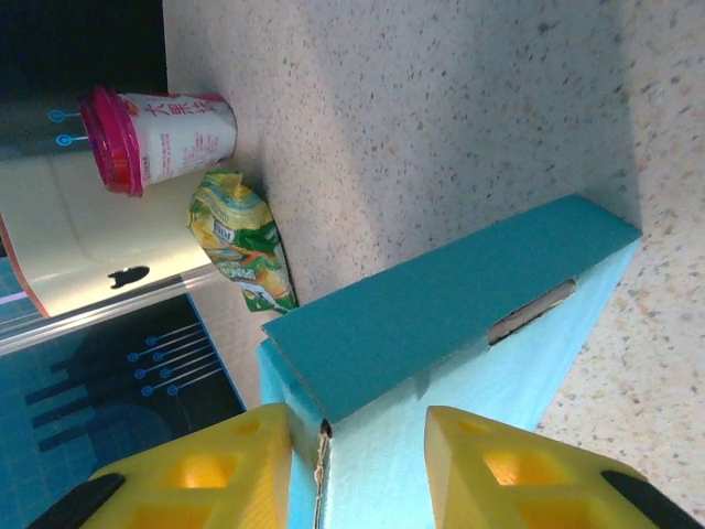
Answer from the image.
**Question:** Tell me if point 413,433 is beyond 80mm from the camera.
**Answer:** Yes.

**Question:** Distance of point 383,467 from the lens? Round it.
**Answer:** Looks like 10cm.

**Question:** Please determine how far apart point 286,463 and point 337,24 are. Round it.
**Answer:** approx 23cm

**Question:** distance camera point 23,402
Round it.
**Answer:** Looks like 71cm.

